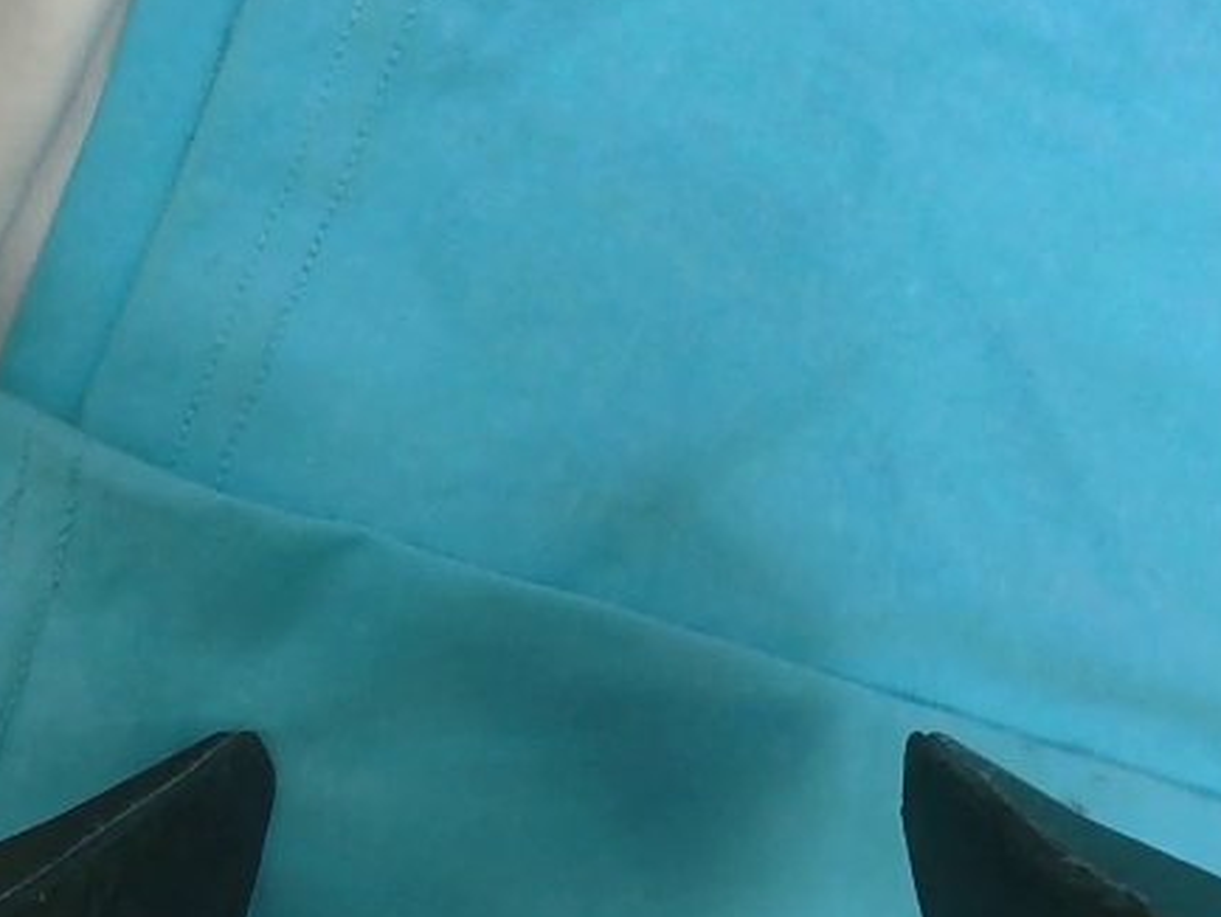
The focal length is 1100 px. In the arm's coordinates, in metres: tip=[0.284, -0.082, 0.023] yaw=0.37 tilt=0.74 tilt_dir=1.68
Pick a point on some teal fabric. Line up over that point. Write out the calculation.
Teal fabric: pixel (625, 358)
Spot straight below the gripper: (567, 739)
Error right in the image ~ 0.009 m
Error up in the image ~ 0.053 m
Image right, in the arm's axes = (cos(yaw), sin(yaw)) = (cos(0.37), sin(0.37)) = (0.932, 0.362)
Image up, in the arm's axes = (-sin(yaw), cos(yaw)) = (-0.362, 0.932)
Move = error right * image right + error up * image up = 0.009 * (0.932, 0.362) + 0.053 * (-0.362, 0.932) = (-0.011, 0.053) m
New position = tip + move = (0.284, -0.082) + (-0.011, 0.053) = (0.273, -0.029) m
Distance to move = sqrt((-0.011)**2 + 0.053**2) = 0.054 m
Lined up before the move (within 0.02 m)? 0.054 >= 0.02, so no
